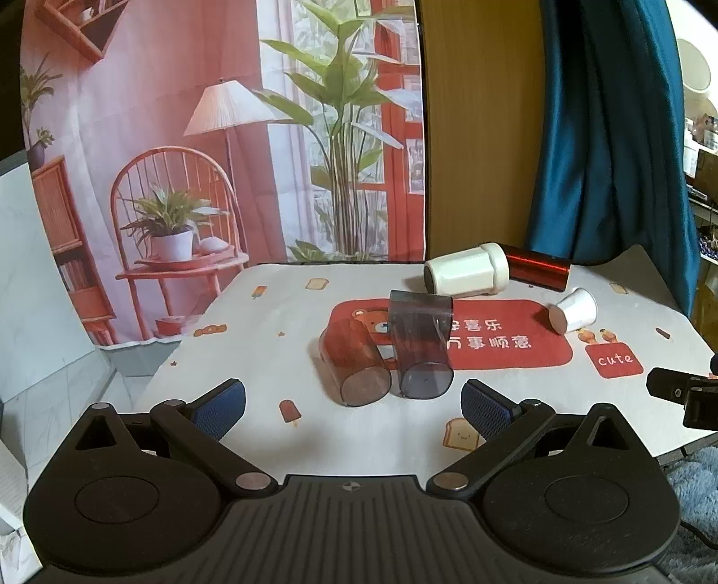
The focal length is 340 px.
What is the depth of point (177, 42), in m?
0.55
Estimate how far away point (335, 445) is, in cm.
33.4
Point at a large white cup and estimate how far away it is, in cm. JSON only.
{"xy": [467, 270], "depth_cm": 52.2}
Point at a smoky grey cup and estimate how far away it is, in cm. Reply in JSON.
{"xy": [420, 344], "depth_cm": 37.7}
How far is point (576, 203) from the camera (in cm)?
55.7
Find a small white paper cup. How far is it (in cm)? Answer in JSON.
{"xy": [575, 310], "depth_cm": 42.5}
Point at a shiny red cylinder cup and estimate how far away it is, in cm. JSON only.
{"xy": [536, 267], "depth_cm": 56.0}
